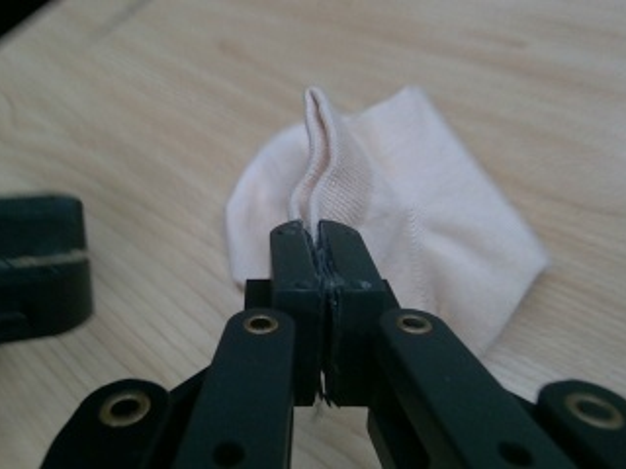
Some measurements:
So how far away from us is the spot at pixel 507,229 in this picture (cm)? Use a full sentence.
From where the picture was taken, the spot at pixel 507,229 is about 13.1 cm away.
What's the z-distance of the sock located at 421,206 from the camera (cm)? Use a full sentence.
Looking through the camera, the sock located at 421,206 is about 14.6 cm away.
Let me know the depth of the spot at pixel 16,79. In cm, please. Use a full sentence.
The distance from the camera to the spot at pixel 16,79 is 25.3 cm.
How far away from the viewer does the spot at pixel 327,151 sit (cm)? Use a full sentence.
The spot at pixel 327,151 has a depth from the camera of 15.5 cm.
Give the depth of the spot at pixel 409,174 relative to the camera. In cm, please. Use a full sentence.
In camera coordinates, the spot at pixel 409,174 has a depth of 16.0 cm.
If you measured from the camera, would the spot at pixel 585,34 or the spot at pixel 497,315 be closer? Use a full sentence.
Out of the spot at pixel 585,34 and the spot at pixel 497,315, closest to the camera is the spot at pixel 497,315.
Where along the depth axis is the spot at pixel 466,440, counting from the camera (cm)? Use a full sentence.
The spot at pixel 466,440 lies at roughly 5.0 cm from the camera.
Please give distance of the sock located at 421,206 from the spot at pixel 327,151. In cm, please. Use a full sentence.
The 3D distance between the sock located at 421,206 and the spot at pixel 327,151 comes to 3.8 cm.
